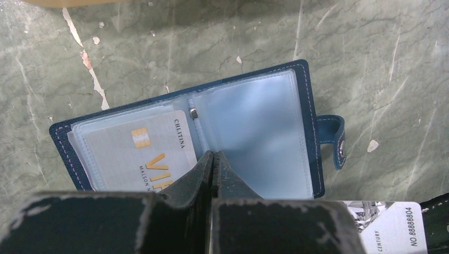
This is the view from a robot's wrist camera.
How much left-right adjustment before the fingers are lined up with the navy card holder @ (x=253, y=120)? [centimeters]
Around 2.5 cm to the right.
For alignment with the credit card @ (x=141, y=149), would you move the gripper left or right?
My answer: left.
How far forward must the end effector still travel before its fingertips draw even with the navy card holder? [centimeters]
1.9 cm.
